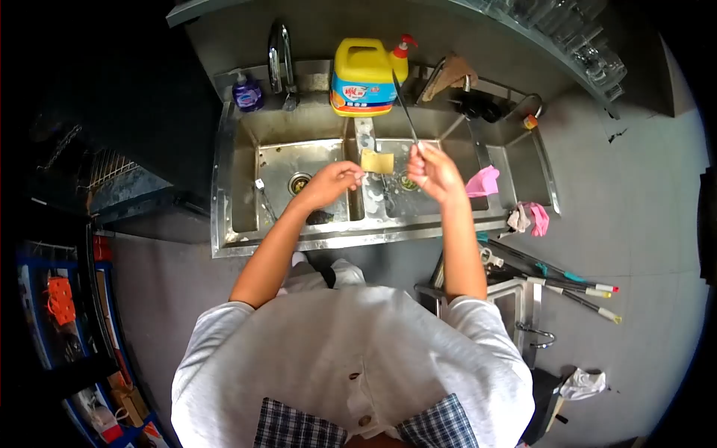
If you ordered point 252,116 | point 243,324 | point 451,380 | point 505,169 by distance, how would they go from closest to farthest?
1. point 451,380
2. point 243,324
3. point 252,116
4. point 505,169

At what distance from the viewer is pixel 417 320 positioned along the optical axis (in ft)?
1.15

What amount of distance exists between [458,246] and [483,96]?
865 mm

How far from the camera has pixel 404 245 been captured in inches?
55.85

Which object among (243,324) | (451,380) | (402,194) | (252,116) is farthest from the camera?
(402,194)

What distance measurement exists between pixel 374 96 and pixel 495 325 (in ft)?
2.11

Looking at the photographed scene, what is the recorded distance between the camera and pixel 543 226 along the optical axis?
0.82 metres

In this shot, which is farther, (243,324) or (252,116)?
(252,116)

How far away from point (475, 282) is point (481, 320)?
0.10 meters

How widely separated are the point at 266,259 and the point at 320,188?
6.06 inches

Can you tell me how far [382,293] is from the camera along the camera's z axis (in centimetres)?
47.2

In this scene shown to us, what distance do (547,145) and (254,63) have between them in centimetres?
132.3

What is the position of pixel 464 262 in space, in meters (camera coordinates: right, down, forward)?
(0.181, 0.066, 0.392)

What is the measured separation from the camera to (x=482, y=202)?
0.78 metres

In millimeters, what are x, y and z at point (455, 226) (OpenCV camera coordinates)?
(161, -1, 393)

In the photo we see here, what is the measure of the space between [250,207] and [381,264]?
0.95 m

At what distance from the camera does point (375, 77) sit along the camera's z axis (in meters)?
0.52

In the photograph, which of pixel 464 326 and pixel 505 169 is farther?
pixel 505 169

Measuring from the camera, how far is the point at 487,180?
2.568 feet

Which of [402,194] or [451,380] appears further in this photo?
[402,194]

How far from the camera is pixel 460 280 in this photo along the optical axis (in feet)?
1.30

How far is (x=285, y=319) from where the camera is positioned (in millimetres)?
303

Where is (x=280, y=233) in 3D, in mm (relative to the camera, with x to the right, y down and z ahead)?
(-145, 11, 370)
